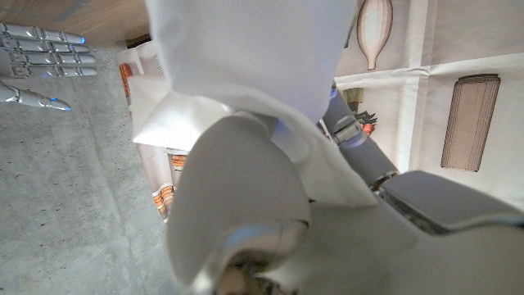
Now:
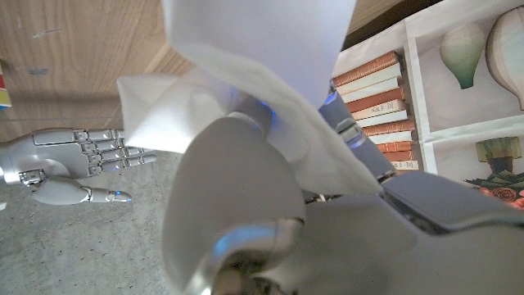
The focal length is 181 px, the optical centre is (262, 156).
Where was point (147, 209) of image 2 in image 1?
[72, 135]
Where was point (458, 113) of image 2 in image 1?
[337, 67]
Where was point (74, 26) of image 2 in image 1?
out of view
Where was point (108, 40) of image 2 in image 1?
out of view
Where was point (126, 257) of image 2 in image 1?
[48, 181]
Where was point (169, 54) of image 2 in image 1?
out of view
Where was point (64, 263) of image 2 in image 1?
out of view
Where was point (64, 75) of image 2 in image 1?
out of view
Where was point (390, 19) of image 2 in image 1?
out of view
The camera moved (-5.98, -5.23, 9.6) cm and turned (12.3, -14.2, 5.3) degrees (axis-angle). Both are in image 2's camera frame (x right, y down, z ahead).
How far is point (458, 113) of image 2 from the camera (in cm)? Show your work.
In image 1: (337, 67)
Lens distortion: small, but non-square pixels can throw off triangulation
Estimated depth ≈ 28.7 cm
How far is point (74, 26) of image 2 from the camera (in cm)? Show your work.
In image 1: out of view, so can't triangulate
Estimated depth ≈ 20.5 cm
